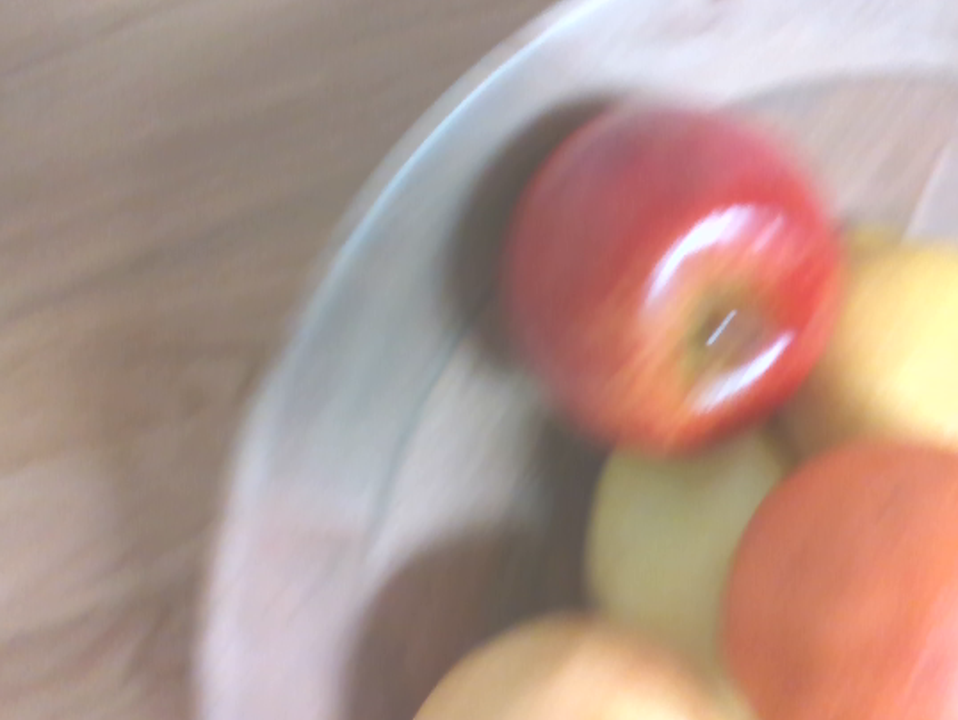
which way does the lemon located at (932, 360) move in the image to get to the orange located at (912, 590), up or down?
=> down
Toward which side of the image, left or right, must the red apple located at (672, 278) move to be horizontally centred?
=> left
With respect to the lemon, is the red apple on the right or the left as seen in the photo?
=> left
To reach the red apple, which way would the orange located at (912, 590) need to slide across the image, right or left?
=> left
